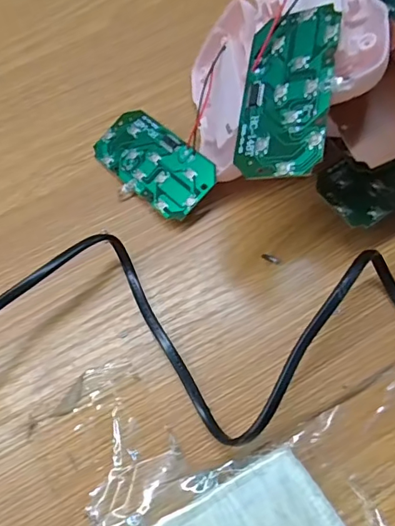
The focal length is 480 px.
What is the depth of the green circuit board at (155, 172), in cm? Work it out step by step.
Edges: (107, 130), (201, 201)
Actual size ≈ 6.4 cm
Size in the image = √((201 - 107)² + (201 - 130)²) = 118 px
Distance from the camera = focal length · actual size / size in the image = 480 · 6.4 / 118 = 26.0 cm
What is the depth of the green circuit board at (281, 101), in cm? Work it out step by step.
Edges: (297, 12), (274, 178)
Actual size ≈ 6.9 cm
Size in the image = √((297 - 274)² + (178 - 12)²) = 168 px
Distance from the camera = focal length · actual size / size in the image = 480 · 6.9 / 168 = 19.7 cm
